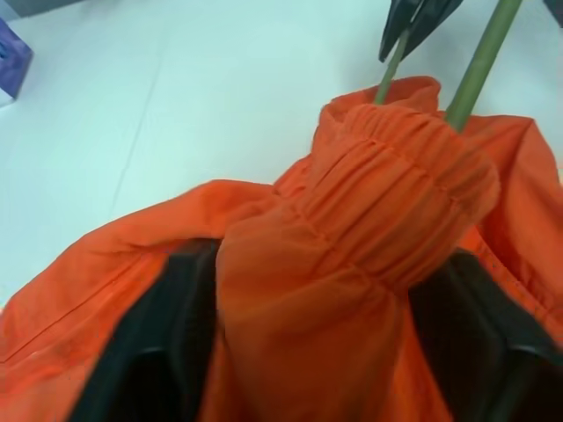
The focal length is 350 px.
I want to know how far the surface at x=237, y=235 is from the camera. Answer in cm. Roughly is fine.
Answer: 7cm
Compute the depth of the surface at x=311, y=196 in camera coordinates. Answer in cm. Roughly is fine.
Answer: 7cm
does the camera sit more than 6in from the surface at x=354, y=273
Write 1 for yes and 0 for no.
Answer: 0
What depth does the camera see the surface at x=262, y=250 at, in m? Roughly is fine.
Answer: 0.07m
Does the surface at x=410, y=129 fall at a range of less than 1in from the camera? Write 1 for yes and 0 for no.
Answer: 0
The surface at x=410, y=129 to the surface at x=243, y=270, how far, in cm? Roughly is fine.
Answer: 4cm
